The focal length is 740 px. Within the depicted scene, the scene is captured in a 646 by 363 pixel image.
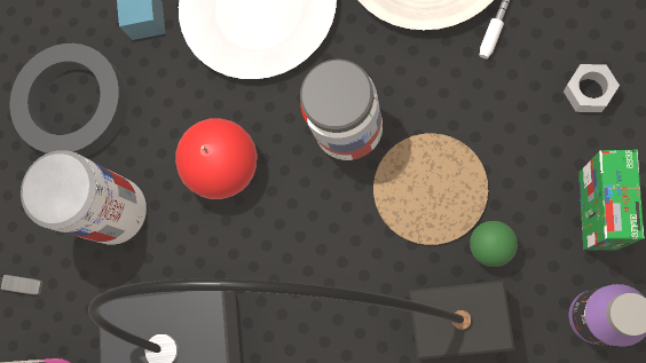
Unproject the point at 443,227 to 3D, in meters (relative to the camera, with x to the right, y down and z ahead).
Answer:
(0.109, 0.041, 0.675)

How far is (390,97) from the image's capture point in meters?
0.709

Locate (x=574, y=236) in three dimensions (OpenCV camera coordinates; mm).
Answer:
(223, 49, 662)

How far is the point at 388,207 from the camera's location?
0.685 metres

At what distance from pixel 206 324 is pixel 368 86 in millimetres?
248

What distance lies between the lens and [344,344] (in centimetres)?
67.0

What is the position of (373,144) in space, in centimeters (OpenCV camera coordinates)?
(4.7, -3.4, 68.5)

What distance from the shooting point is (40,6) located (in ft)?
2.557

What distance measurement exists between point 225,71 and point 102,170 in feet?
0.524

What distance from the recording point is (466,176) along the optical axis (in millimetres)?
681

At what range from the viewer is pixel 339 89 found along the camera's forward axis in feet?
1.979

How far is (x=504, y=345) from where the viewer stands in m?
0.610

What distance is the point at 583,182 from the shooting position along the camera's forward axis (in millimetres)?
652

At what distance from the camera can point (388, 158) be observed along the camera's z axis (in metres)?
0.694
